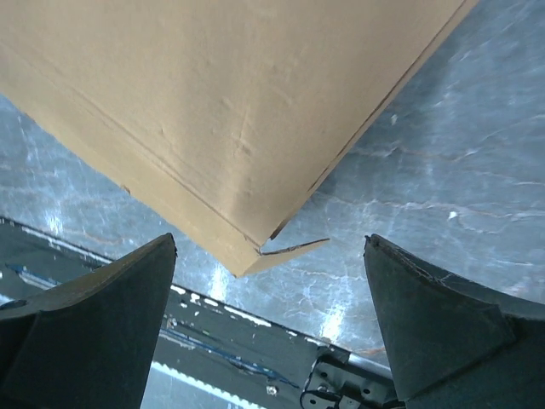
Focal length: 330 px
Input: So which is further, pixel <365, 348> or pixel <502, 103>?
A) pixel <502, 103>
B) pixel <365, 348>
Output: B) pixel <365, 348>
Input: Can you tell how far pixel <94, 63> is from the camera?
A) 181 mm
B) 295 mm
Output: A) 181 mm
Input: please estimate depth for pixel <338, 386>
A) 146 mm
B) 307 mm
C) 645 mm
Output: B) 307 mm
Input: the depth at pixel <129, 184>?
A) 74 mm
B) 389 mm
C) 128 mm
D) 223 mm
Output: D) 223 mm
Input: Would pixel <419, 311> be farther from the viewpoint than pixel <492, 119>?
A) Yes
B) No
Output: B) No
